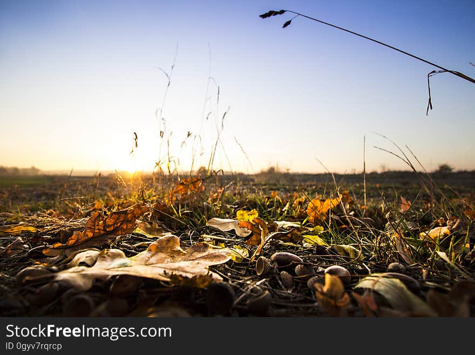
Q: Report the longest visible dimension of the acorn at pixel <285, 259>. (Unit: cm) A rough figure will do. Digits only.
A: 2
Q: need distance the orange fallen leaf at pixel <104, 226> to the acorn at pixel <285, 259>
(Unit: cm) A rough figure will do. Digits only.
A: 14
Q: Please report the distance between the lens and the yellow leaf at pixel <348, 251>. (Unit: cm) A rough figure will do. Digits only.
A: 27
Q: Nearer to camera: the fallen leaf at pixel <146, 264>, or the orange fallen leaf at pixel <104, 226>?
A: fallen leaf
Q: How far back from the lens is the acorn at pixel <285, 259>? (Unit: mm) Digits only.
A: 241
